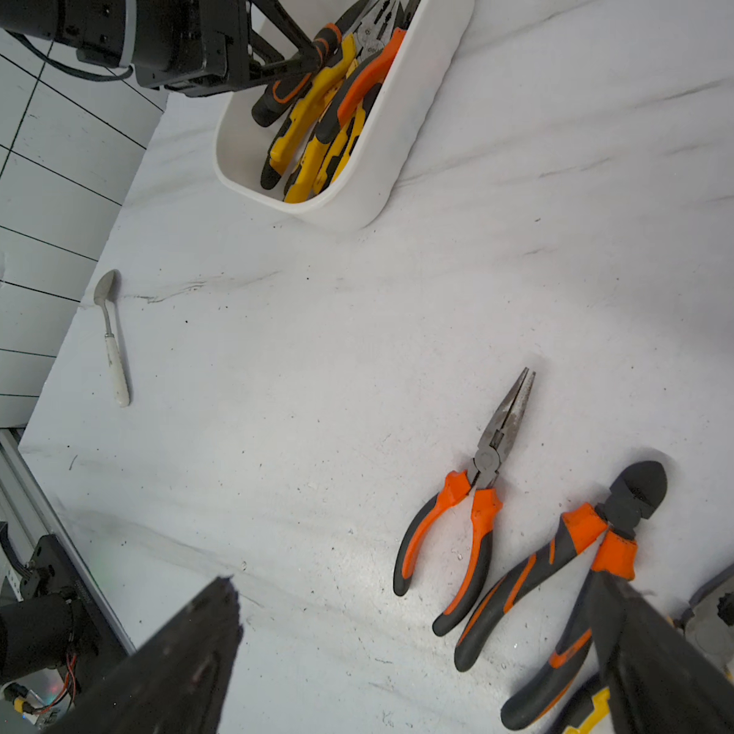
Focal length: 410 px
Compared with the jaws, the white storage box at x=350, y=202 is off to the left.
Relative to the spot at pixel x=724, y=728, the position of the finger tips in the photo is higher.
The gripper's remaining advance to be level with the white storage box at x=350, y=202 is 258 mm.
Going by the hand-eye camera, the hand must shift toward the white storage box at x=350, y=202 up.
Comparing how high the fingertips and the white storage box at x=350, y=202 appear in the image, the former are lower.
